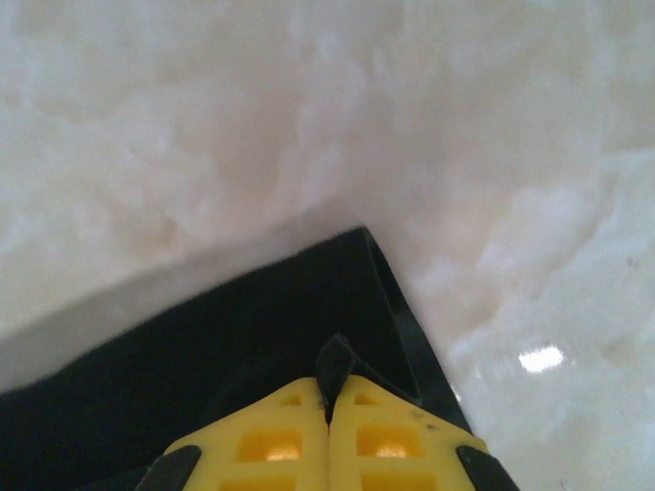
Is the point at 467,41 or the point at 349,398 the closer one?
the point at 349,398

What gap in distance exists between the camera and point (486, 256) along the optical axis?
0.457 ft

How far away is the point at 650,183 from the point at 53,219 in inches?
8.26

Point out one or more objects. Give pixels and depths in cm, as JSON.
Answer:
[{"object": "shirt", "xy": [205, 389], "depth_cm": 15.6}]

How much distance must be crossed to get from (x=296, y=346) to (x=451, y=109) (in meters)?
0.10

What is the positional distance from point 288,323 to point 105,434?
0.302 feet

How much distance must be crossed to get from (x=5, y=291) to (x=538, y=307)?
0.20 metres

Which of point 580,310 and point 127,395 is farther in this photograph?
point 127,395

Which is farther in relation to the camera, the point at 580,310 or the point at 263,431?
the point at 580,310

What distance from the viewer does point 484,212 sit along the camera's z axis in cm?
13.7

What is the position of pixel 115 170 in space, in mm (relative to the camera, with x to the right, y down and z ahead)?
(-77, -29, 144)

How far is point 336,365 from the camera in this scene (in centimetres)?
9.0

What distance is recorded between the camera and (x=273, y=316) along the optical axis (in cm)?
14.9

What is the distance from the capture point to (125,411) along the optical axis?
16.1cm

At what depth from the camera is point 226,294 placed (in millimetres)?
149

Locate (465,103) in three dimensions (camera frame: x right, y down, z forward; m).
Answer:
(0.045, -0.048, 0.131)

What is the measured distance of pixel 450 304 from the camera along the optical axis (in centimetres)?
14.3

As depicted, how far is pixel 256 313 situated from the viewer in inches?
5.88
